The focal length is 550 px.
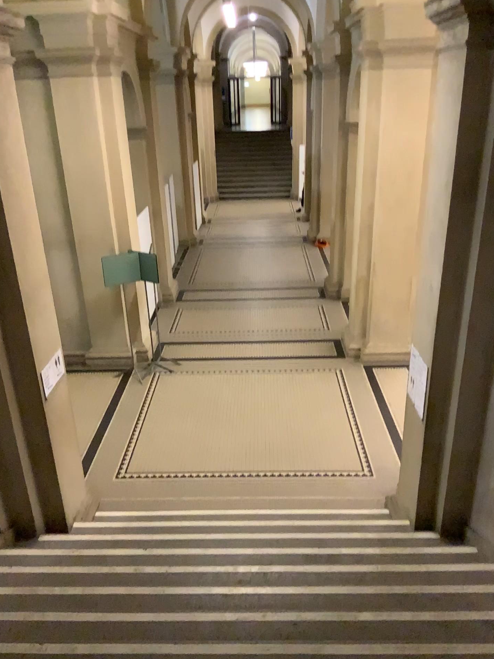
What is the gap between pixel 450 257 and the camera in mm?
3676

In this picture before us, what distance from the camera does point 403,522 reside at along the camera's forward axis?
4633 millimetres

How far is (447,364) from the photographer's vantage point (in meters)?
3.90

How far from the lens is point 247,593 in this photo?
334cm

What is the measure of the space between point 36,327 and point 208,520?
2189 millimetres

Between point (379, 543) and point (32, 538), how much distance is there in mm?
2712

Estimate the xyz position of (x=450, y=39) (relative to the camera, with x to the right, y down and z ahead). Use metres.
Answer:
(1.23, -1.76, 3.34)

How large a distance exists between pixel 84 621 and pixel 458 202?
3292 mm

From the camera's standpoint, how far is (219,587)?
3428 mm

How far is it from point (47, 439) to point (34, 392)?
42 centimetres

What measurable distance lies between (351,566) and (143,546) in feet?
5.12

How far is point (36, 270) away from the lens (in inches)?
160

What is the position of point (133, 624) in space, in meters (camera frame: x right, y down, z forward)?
(-0.60, 1.56, 2.95)

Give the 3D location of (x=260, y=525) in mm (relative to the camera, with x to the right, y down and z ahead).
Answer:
(114, 1653, 4683)

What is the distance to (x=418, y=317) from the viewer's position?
4312 millimetres

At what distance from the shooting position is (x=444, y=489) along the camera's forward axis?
4.14 m

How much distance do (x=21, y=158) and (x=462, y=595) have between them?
12.9 feet

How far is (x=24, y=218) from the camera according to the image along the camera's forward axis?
3838 mm
